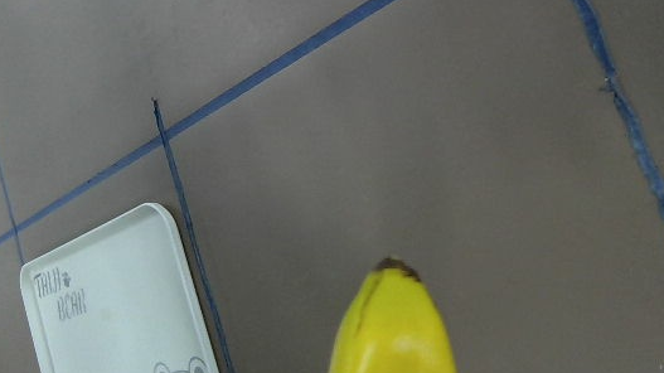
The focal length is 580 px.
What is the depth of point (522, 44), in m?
0.337
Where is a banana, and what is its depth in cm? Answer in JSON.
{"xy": [392, 368], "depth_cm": 12.7}
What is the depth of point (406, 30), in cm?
38.5
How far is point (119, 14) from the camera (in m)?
0.597
